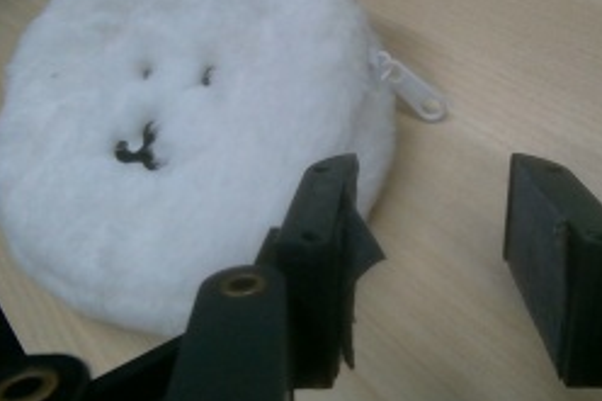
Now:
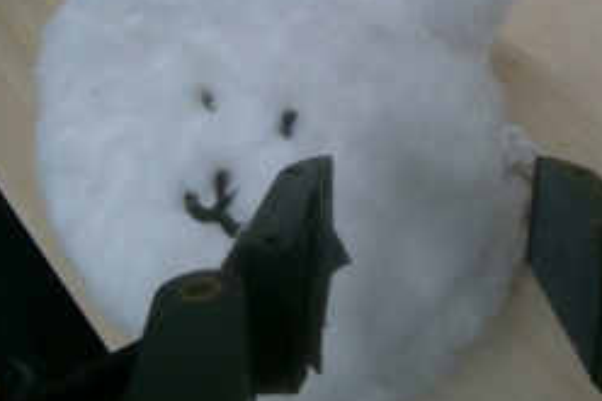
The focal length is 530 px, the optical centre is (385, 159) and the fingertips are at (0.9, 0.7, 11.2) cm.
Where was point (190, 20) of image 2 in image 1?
[141, 10]
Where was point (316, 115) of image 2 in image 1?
[232, 57]
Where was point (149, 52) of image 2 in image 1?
[106, 41]
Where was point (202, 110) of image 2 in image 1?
[141, 79]
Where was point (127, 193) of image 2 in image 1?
[65, 147]
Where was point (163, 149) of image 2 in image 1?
[102, 105]
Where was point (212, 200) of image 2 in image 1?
[139, 145]
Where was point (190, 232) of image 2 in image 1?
[114, 169]
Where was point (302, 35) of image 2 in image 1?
out of view
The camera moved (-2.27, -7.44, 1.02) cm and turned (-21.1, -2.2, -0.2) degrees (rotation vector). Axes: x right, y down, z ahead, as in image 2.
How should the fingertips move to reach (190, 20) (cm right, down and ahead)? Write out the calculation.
Same point in image 1: (141, 10)
Lens distortion: small
With the camera's turn undone = (141, 10) rotated by (21.1, 2.2, 0.2) degrees = (121, -233)
Disparity in y = -233 - 20 = -253 px
Pixels from centre = -233 - 159 = -392 px
Depth = (focal length * move down - pixels from centre * move ahead) / disparity = (530 * (-7.44) - (-392) * 1.02) / (-253) = (-3943.2 - (-399.84)) / (-253) = -3543.36 / (-253) = 14.0 cm
Right of the camera = (x - centre x) * depth / focal length = (190 - 385) * 14.0 / 530 = -5.2 cm
Down from the camera = (y - centre y) * depth / focal length = (20 - 159) * 14.0 / 530 = -3.7 cm
Offset = (right, down, depth) - fingertips = (-5.2, -3.7, 14.0) - (0.9, 0.7, 11.2) = (-6.1, -4.4, 2.8) cm
Between the fingers? no
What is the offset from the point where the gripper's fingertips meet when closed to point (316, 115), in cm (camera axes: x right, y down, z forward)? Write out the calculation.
Same point in image 1: (232, 57)
Lens distortion: small
With the camera's turn undone = (232, 57) rotated by (21.1, 2.2, 0.2) degrees = (233, -170)
Disparity in y = -170 - 115 = -285 px
Pixels from centre = -170 - 159 = -329 px
Depth = (focal length * move down - pixels from centre * move ahead) / disparity = (530 * (-7.44) - (-329) * 1.02) / (-285) = (-3943.2 - (-335.58)) / (-285) = -3607.62 / (-285) = 12.7 cm
Right of the camera = (x - centre x) * depth / focal length = (316 - 385) * 12.7 / 530 = -1.7 cm
Down from the camera = (y - centre y) * depth / focal length = (115 - 159) * 12.7 / 530 = -1.1 cm
Offset = (right, down, depth) - fingertips = (-1.7, -1.1, 12.7) - (0.9, 0.7, 11.2) = (-2.6, -1.8, 1.5) cm
Between the fingers? no
